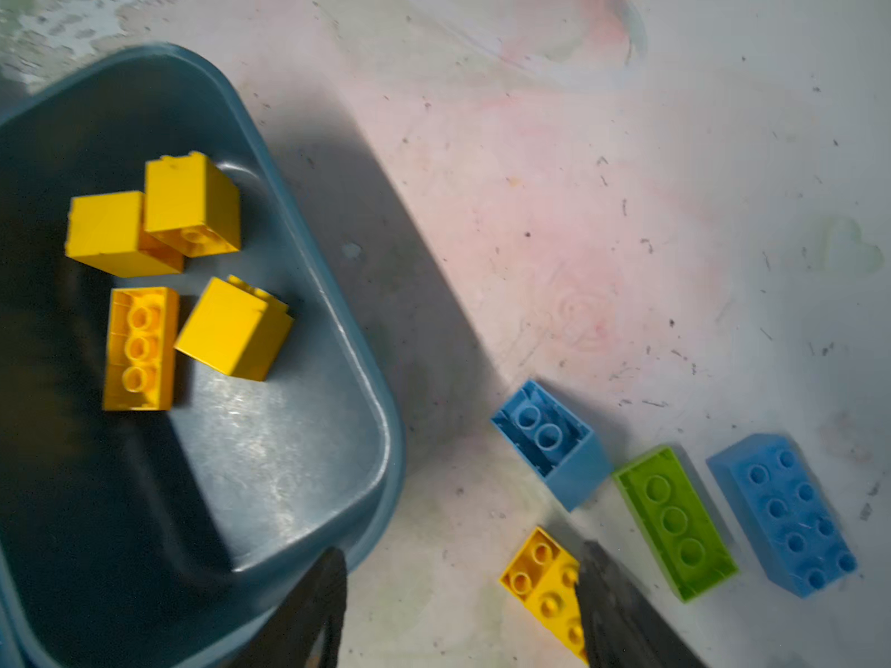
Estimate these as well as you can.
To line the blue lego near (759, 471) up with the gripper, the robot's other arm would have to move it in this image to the left.
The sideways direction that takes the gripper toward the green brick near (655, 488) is right.
